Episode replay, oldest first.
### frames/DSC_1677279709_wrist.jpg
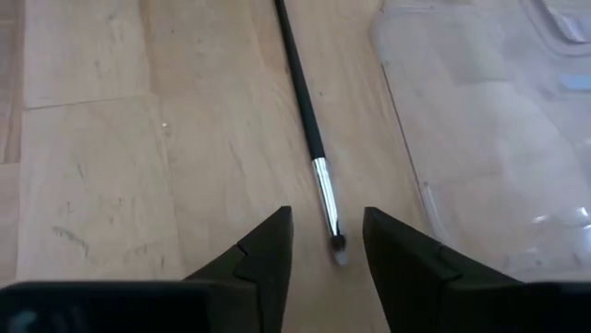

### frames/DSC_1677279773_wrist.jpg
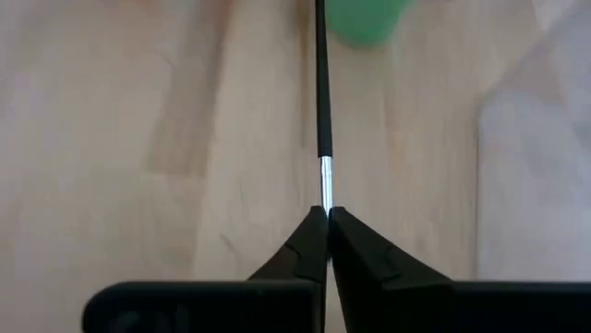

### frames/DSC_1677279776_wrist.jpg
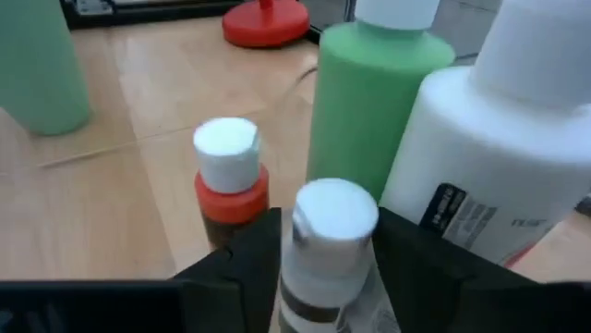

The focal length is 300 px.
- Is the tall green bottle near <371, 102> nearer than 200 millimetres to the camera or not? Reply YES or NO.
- YES
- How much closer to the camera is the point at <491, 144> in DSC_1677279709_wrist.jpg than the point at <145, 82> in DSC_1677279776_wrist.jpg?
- 248 millimetres
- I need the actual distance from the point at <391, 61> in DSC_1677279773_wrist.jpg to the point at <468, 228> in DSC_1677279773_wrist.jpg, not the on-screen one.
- around 110 millimetres
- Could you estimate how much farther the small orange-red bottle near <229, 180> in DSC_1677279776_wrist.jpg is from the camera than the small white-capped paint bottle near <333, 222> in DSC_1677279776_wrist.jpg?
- around 21 millimetres
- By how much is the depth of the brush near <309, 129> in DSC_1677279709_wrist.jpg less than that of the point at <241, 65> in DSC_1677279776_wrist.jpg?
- 315 millimetres
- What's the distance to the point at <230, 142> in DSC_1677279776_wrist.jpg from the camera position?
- around 111 millimetres
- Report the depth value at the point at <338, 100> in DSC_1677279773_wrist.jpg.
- around 172 millimetres
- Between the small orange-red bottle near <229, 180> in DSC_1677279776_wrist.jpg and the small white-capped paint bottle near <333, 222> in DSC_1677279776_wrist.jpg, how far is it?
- around 44 millimetres
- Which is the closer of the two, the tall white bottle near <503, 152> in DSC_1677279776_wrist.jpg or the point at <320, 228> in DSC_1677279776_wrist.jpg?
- the tall white bottle near <503, 152> in DSC_1677279776_wrist.jpg
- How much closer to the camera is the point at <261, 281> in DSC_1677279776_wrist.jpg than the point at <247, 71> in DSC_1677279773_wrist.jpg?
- 94 millimetres
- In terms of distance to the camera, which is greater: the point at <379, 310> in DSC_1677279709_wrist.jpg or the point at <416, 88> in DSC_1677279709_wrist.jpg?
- the point at <416, 88> in DSC_1677279709_wrist.jpg
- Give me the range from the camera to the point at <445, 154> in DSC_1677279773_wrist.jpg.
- around 171 millimetres
